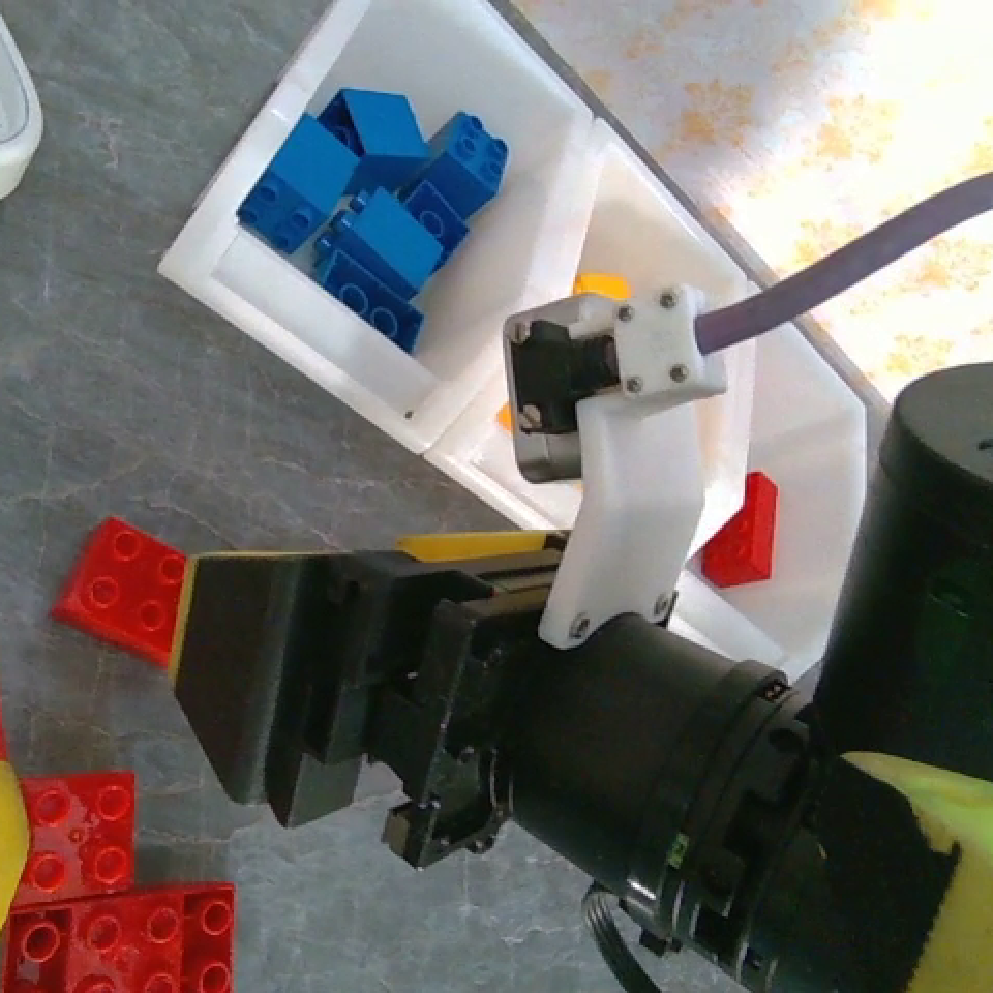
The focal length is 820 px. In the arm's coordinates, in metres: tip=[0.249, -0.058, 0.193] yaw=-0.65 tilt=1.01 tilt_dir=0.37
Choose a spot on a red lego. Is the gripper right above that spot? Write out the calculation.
Red lego: pixel (123, 588)
Where the gripper would land: (11, 798)
Error right in the image ≈ 0.018 m
Error up in the image ≈ 0.060 m
Image right, in the arm's axes = (cos(yaw), sin(yaw)) = (cos(-0.65), sin(-0.65)) = (0.796, -0.605)
Image up, in the arm's axes = (-sin(yaw), cos(yaw)) = (0.605, 0.796)
Move = error right × image right + error up × image up = 0.018 × (0.796, -0.605) + 0.060 × (0.605, 0.796) = (0.051, 0.037) m
New position = tip + move = (0.249, -0.058) + (0.051, 0.037) = (0.300, -0.021) m
Distance to move = √(0.051² + 0.037²) = 0.063 m
Lined up (within 0.02 m)? 0.063 ≥ 0.02, so no
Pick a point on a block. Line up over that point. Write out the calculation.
Block: pixel (371, 123)
Where the gripper would land: (11, 798)
Error right in the image ≈ 0.093 m
Error up in the image ≈ 0.271 m
Image right, in the arm's axes = (cos(yaw), sin(yaw)) = (cos(-0.65), sin(-0.65)) = (0.796, -0.605)
Image up, in the arm's axes = (-sin(yaw), cos(yaw)) = (0.605, 0.796)
Move = error right × image right + error up × image up = 0.093 × (0.796, -0.605) + 0.271 × (0.605, 0.796) = (0.238, 0.159) m
New position = tip + move = (0.249, -0.058) + (0.238, 0.159) = (0.487, 0.101) m
Distance to move = √(0.238² + 0.159²) = 0.286 m
Lined up before the move (within 0.02 m)? 0.286 ≥ 0.02, so no
